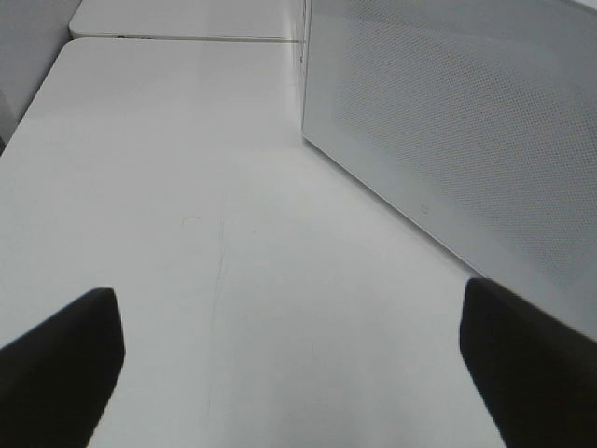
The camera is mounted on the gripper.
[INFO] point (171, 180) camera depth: 19.5 inches
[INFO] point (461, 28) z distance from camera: 12.5 inches
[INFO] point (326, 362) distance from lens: 14.5 inches
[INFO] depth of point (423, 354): 14.7 inches
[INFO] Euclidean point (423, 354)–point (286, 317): 4.5 inches
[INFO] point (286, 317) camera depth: 15.4 inches
